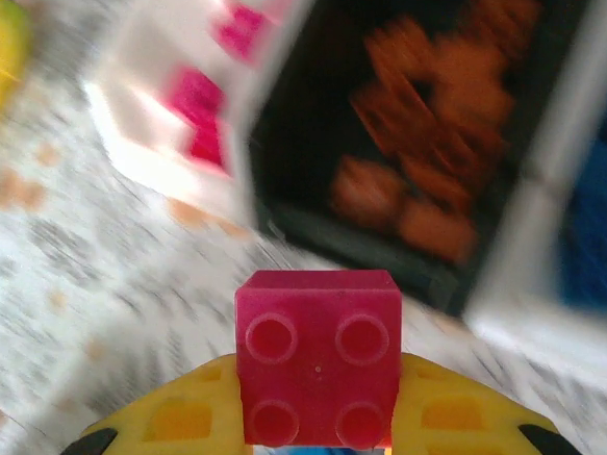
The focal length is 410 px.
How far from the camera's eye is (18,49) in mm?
386

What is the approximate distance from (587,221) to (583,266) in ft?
0.06

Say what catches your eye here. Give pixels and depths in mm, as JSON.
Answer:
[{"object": "black tray", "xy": [308, 132], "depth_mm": 217}, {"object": "pink brick", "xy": [319, 356], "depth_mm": 76}]

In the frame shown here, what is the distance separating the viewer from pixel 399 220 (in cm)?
20.8

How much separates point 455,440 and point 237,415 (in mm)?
34

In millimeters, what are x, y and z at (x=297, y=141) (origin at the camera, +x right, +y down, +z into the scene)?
(-3, -45, 210)

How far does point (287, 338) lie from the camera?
7.6 centimetres

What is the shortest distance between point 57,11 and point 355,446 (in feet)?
1.65

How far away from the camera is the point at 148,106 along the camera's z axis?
271 millimetres

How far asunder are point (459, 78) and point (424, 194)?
62 mm

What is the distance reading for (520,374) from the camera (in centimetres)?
19.3

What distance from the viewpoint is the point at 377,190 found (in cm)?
21.7

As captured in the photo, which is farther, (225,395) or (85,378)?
(85,378)

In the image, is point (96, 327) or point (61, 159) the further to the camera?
point (61, 159)

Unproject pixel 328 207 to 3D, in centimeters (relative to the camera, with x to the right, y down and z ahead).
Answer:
(1.4, -1.1, 23.0)

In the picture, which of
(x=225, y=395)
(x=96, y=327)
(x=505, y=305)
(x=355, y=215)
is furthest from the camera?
(x=96, y=327)

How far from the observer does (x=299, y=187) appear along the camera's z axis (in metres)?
0.23

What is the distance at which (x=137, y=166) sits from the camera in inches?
10.35
